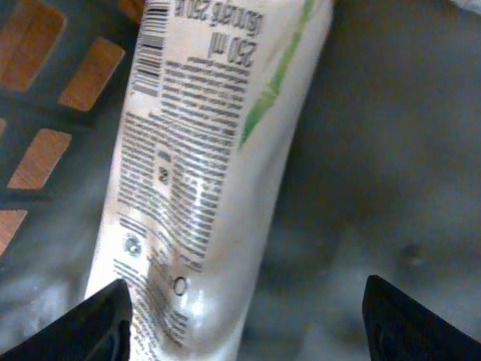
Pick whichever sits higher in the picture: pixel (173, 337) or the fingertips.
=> The fingertips.
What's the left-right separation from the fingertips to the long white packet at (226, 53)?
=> 0.4 cm to the left.
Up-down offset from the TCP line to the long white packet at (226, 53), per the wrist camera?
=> 6.6 cm up.
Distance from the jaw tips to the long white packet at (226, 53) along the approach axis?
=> Roughly 0.7 cm.
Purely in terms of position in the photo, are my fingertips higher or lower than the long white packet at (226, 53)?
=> Lower.
